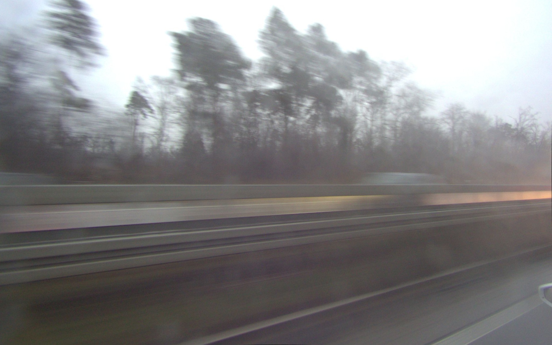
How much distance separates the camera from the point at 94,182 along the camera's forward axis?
2.93 m

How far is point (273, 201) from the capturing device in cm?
398

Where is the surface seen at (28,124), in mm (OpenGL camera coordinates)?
(-21198, 4097, -24074)

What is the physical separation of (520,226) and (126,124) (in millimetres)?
28965

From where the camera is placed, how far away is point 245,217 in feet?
14.6

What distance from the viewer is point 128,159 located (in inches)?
1104

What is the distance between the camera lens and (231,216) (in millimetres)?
4342

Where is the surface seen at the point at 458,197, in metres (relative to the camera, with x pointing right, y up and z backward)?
(4.41, -0.54, -6.90)

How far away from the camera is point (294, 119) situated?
45439 mm

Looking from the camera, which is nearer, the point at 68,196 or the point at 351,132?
the point at 68,196

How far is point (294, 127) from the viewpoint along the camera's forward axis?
1785 inches

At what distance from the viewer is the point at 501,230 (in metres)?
6.26

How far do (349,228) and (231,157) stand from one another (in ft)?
89.9

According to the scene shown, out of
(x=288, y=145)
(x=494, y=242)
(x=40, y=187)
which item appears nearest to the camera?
(x=40, y=187)

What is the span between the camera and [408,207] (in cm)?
648

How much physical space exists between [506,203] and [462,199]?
2.81m

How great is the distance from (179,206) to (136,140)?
27337 mm

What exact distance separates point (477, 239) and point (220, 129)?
1208 inches

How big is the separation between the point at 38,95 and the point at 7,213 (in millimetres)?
28925

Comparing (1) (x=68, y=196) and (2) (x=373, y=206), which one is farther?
(2) (x=373, y=206)

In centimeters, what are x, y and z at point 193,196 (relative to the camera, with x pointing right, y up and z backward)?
(-101, -25, -340)

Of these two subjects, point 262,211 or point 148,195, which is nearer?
point 148,195

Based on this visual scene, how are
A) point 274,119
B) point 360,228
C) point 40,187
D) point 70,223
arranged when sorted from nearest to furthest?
1. point 40,187
2. point 70,223
3. point 360,228
4. point 274,119
